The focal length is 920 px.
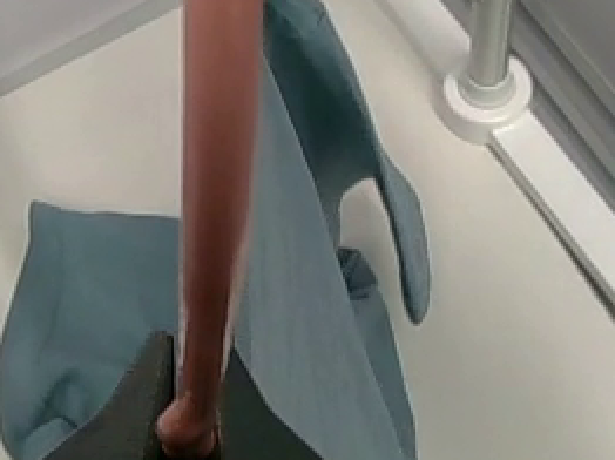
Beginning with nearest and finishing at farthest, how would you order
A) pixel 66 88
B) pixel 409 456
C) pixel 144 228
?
pixel 409 456 → pixel 144 228 → pixel 66 88

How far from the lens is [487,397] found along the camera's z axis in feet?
1.850

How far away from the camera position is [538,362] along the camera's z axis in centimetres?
56.9

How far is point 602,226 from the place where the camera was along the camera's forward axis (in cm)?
57.8

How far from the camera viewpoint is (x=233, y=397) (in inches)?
4.44

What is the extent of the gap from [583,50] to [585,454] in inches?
11.26

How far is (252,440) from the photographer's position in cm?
9.9

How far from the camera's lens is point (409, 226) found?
572 millimetres

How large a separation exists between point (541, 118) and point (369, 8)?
146 millimetres

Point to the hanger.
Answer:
[214, 26]

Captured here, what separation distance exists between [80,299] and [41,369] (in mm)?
51

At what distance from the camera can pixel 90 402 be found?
569mm

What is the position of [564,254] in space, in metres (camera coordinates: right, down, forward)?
(0.158, 0.016, 0.592)

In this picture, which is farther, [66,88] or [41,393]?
[66,88]

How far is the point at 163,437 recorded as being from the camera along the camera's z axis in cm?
9.9

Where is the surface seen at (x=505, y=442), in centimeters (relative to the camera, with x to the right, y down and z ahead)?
(11.5, 12.5, 55.3)

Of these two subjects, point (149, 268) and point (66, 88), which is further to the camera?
point (66, 88)

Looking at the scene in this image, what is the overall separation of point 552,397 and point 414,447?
3.43 inches
